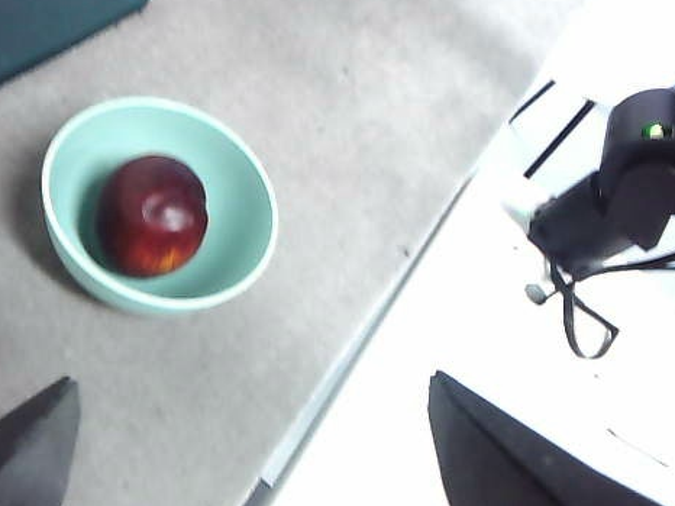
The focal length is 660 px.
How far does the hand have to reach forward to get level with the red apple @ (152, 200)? roughly 20.2 centimeters
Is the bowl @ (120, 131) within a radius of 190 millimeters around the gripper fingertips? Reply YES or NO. NO
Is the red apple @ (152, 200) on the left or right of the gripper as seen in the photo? left
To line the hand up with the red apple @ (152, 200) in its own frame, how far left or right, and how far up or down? 5.1 centimeters to the left, then 2.6 centimeters down
